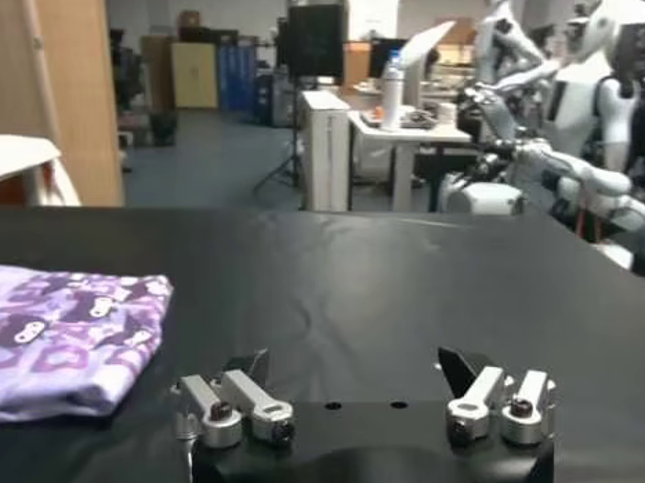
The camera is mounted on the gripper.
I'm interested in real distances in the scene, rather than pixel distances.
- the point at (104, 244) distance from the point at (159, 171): 3.74 meters
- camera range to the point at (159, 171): 4.13 meters
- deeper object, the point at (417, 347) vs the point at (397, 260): The point at (397, 260)
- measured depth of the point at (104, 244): 0.63 meters
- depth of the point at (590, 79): 1.76 meters
